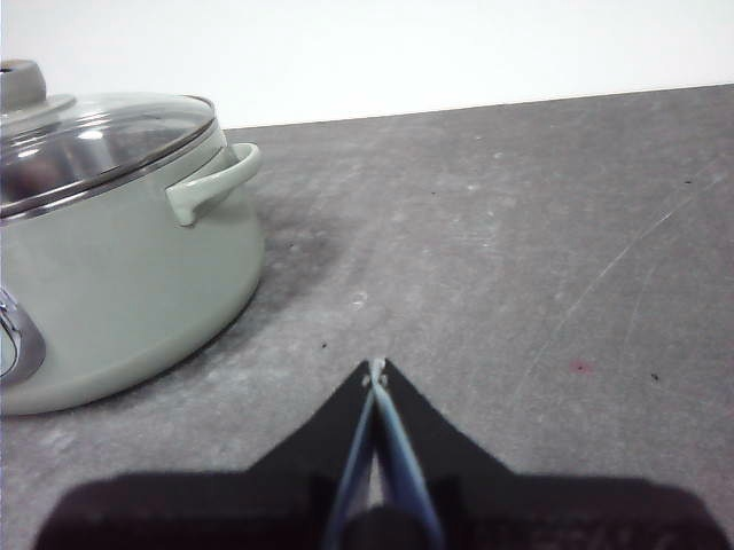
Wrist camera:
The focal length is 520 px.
> Could you estimate how far the spot at pixel x=447, y=426 is from the camera? A rough figure will do. Say it as you would aloud.
Nine centimetres.
> Less than 120 centimetres between the lens and the spot at pixel x=372, y=138? (Y/N)
Y.
> Depth reading at the spot at pixel x=184, y=316? A rough figure will do. Say it as you would aloud.
Thirty-two centimetres.
> For this image, determine the depth of the spot at pixel x=118, y=430. A rough figure will do. Say it as you would aloud.
Thirty-one centimetres.
